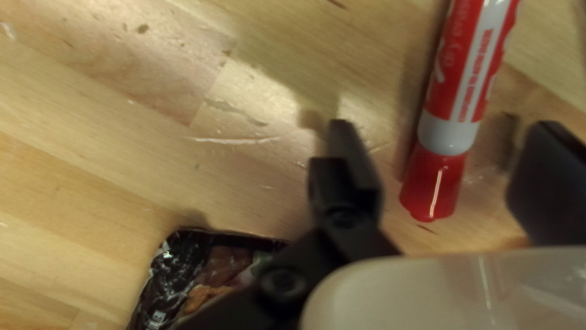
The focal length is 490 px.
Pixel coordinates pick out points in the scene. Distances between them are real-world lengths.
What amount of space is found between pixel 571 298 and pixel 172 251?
0.126 m

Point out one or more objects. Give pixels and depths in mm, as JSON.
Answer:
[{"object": "red cap", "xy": [434, 188], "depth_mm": 162}, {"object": "shiny black-edged wrapper", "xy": [157, 306], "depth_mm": 177}]

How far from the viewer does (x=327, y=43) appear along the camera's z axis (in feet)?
0.489

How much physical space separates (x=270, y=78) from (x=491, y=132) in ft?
0.249

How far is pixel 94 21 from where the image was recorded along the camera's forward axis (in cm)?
14.2

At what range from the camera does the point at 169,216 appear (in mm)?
182

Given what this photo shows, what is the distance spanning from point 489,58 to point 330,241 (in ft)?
0.235

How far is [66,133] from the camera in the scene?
0.528 ft

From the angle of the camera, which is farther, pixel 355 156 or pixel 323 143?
pixel 323 143

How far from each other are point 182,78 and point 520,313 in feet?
0.379

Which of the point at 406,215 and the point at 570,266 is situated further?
the point at 406,215

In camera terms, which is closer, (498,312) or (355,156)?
(498,312)

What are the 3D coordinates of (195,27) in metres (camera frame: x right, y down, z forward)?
(-0.030, -0.042, 0.144)

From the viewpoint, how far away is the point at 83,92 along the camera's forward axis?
0.154 m

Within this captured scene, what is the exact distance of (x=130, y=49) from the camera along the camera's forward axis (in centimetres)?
14.7

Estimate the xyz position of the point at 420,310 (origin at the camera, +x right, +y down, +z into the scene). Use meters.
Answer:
(0.018, 0.021, 0.072)

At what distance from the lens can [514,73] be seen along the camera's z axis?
157mm

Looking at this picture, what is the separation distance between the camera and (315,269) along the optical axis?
0.341 ft
